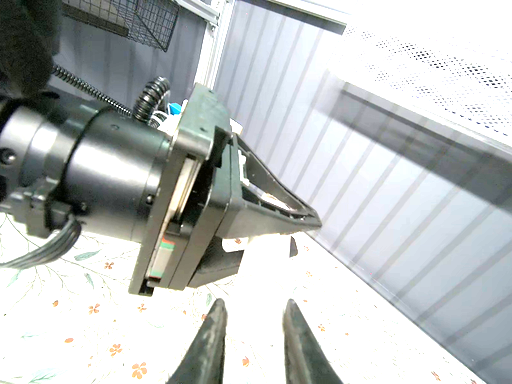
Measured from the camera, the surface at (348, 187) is 53.3 centimetres away.
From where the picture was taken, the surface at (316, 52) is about 51.6 centimetres away.
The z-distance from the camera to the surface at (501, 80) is 27.5 centimetres.
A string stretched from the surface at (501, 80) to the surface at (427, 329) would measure 47.6 centimetres.
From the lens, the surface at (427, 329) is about 48.7 centimetres away.
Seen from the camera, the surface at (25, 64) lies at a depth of 6.9 centimetres.
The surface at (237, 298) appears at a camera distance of 9.6 centimetres.
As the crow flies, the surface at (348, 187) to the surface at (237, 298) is 49.9 centimetres.
